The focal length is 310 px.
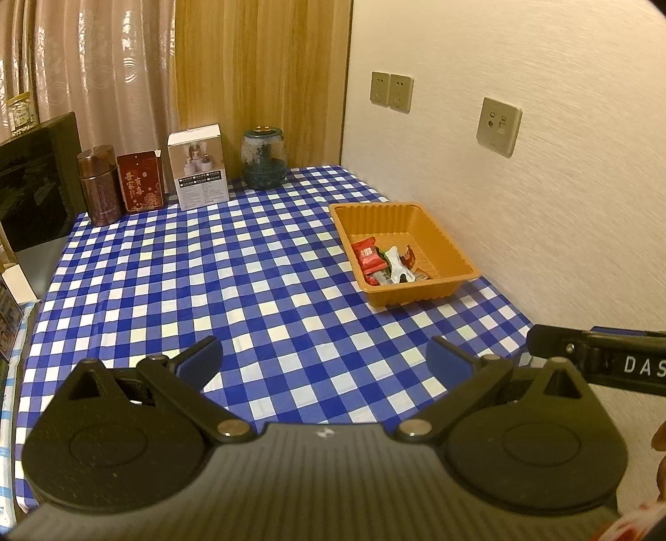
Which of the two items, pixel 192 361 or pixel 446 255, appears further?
pixel 446 255

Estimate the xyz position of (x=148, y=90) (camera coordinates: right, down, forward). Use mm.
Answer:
(-894, -875, 1220)

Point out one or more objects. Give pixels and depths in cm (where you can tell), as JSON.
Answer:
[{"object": "white wrapper", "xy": [396, 266], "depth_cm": 53.5}, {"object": "brown canister", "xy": [98, 185], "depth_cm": 60.9}, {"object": "orange plastic tray", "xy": [441, 233], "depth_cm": 58.0}, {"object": "glass jar", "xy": [264, 160]}, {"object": "black appliance", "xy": [33, 179]}, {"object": "red packet", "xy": [367, 255], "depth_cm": 53.3}]

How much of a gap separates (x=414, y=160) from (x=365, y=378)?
1.722 feet

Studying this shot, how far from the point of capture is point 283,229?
26.98 inches

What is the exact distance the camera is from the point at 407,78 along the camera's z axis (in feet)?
2.040

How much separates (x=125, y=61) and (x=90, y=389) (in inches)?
68.12

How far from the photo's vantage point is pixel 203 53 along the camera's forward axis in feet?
2.089

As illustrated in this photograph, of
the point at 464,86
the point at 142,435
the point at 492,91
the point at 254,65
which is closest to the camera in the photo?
the point at 142,435

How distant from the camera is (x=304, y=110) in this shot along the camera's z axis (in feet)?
2.828

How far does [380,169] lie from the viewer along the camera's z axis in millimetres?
829

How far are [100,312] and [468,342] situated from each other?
0.621 metres

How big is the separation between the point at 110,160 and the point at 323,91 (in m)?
0.640

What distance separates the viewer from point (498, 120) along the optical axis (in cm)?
44.5

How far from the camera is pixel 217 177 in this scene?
0.731 m

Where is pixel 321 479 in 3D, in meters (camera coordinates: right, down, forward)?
(0.000, 0.038, 0.045)

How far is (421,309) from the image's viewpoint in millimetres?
497

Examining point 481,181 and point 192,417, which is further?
point 481,181
